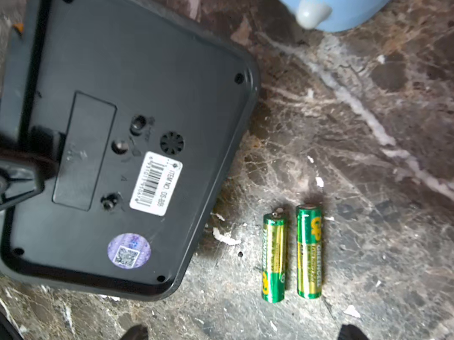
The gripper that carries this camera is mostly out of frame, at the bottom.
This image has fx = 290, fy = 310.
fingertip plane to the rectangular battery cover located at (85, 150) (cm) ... 6.8
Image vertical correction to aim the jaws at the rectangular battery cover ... up
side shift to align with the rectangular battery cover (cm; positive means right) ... -7.7
